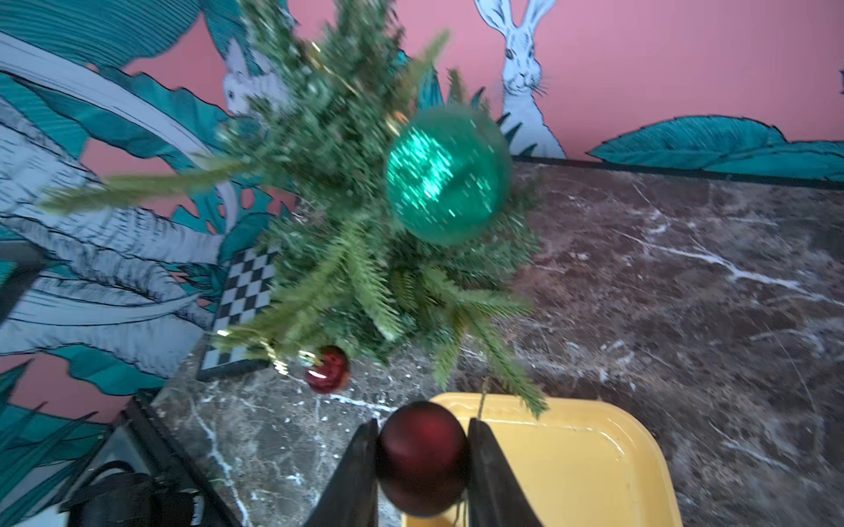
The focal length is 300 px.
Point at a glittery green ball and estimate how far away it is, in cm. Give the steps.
Pixel: (449, 165)
Endpoints: (401, 133), (495, 214)
Apparent size = √((495 − 401)² + (214 − 133)²) = 124 px
Physical size ≈ 4.9 cm
Depth = focal length × physical size ÷ apparent size = 300 × 4.9 ÷ 124 = 11.9 cm
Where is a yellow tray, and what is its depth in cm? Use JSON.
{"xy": [584, 458], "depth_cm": 32.3}
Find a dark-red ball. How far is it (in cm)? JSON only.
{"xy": [423, 443], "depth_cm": 8.2}
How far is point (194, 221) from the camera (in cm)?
62.9
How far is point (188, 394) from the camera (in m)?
0.560
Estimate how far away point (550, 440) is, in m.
0.342
